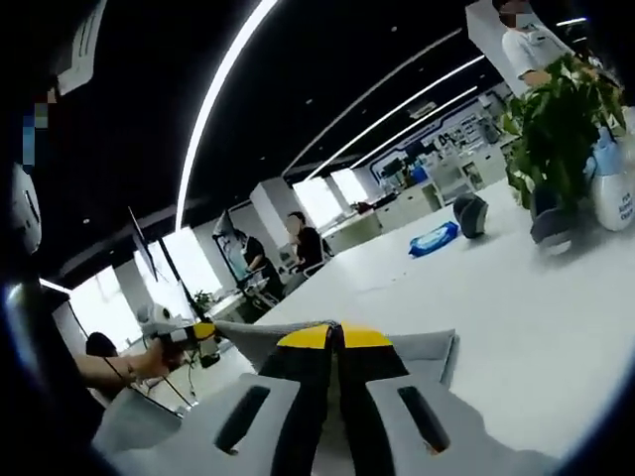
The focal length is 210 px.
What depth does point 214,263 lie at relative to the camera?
437.1 centimetres

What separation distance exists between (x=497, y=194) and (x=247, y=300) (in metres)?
2.49

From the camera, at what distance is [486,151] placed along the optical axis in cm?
189.0

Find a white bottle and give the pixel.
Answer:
(617,193)

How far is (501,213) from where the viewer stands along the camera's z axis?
469mm

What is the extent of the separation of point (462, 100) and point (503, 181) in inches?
229.51

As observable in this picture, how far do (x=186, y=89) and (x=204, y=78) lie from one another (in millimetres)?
239

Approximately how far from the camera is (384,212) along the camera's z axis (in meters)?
2.95

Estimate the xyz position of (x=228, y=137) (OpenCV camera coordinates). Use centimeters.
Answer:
(-159.1, -147.5, 279.5)

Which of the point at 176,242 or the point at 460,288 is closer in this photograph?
the point at 460,288

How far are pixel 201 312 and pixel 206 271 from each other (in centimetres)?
387.9

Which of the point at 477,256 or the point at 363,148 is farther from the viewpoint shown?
the point at 363,148

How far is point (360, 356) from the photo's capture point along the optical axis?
74 millimetres

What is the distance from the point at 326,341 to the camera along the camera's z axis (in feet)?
0.29

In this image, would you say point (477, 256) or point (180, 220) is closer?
point (477, 256)

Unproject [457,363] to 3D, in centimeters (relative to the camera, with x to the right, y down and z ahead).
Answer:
(16.6, 17.2, 19.2)

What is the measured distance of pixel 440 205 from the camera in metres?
2.61

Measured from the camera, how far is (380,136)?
214.44 inches
